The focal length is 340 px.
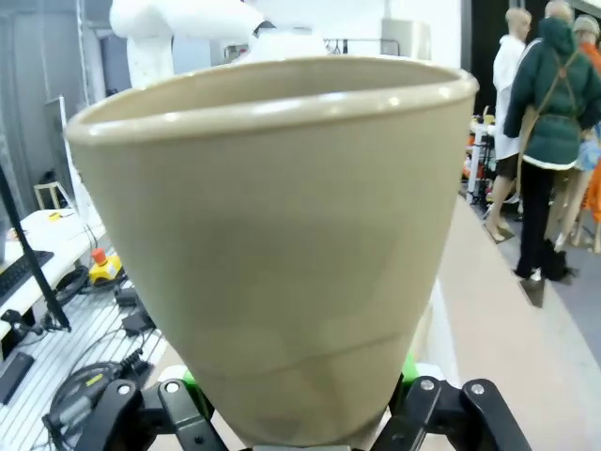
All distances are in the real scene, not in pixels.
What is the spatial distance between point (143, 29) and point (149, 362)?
691mm

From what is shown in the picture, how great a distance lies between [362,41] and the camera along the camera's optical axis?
10.858ft

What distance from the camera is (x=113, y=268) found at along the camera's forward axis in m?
0.815

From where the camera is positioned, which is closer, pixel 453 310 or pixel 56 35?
pixel 453 310

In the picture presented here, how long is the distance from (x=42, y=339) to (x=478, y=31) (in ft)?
14.294

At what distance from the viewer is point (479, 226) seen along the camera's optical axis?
0.726 metres

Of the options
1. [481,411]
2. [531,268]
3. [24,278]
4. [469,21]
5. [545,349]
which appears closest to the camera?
[481,411]

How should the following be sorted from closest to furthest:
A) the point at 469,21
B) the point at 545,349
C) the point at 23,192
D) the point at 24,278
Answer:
the point at 545,349 → the point at 24,278 → the point at 23,192 → the point at 469,21

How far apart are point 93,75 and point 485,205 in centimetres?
433.1

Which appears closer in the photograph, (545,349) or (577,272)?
(545,349)

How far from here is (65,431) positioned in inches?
17.39

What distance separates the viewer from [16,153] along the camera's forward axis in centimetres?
202.7

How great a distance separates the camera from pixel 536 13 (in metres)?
2.502

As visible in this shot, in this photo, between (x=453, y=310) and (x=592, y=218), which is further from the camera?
(x=592, y=218)

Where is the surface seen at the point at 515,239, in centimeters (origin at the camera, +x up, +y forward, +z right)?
(-0.8, 222.6, 159.4)

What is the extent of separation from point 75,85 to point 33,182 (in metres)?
1.182

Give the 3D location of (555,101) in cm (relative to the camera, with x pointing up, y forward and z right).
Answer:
(65.4, 121.6, 120.7)

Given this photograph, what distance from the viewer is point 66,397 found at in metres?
0.467

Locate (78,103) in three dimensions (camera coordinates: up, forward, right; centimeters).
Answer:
(141.1, 285.6, -235.6)

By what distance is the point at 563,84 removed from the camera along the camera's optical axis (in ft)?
3.814

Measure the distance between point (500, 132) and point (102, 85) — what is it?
420.9cm

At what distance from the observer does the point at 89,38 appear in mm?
2869

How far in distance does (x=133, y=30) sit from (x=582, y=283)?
2.528 metres
